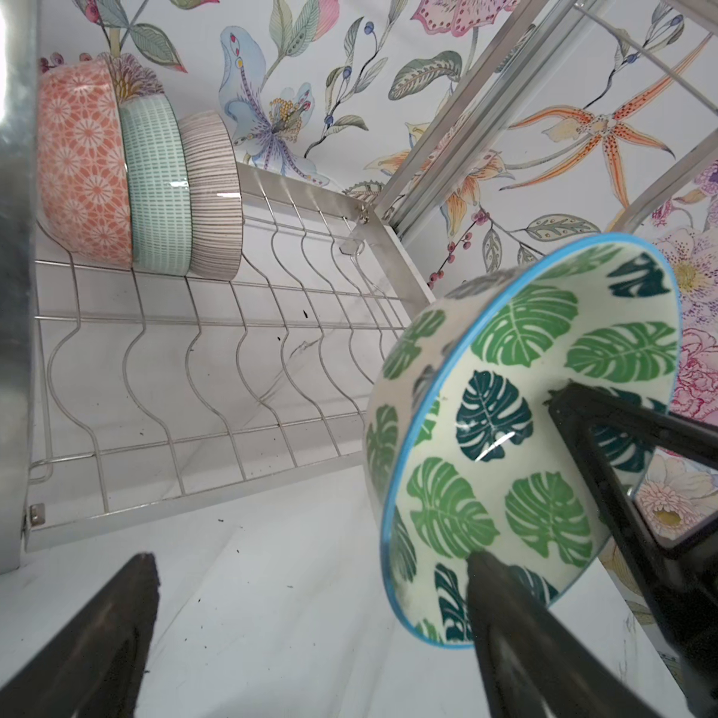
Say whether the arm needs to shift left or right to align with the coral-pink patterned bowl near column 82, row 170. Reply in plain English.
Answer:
It's left for the coral-pink patterned bowl.
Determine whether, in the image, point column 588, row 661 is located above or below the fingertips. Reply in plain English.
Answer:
Point column 588, row 661 appears below the fingertips in the image.
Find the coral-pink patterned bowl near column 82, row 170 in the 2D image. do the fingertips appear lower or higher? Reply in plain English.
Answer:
The fingertips are lower in the 2D image.
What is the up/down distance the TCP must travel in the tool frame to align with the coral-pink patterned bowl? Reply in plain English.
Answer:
71 millimeters up in the tool frame.
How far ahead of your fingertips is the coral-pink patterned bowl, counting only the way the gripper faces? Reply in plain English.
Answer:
About 171 millimeters, forward only.
